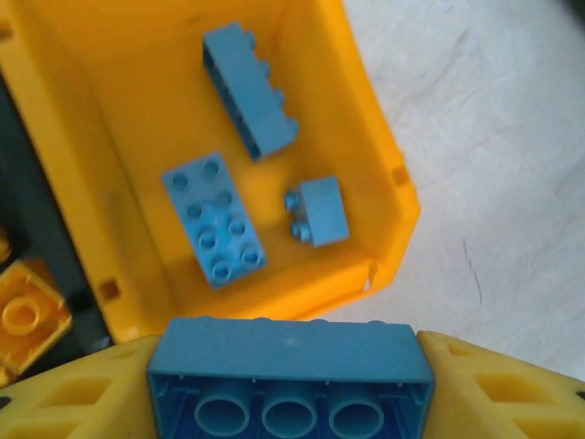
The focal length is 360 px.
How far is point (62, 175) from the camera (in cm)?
11.4
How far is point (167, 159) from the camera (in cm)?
19.5
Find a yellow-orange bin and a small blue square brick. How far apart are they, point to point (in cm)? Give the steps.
Yellow-orange bin: at (119, 102), depth: about 19.0 cm
Small blue square brick: at (315, 203), depth: about 17.8 cm
Gap in the image plane: about 11.7 cm
Depth gap = 19.0 - 17.8 = 1.2 cm
Straight-line distance = sqrt(gap in the image plane^2 + depth gap^2) = sqrt(11.7^2 + 1.2^2) = 11.8 cm
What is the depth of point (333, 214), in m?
0.180
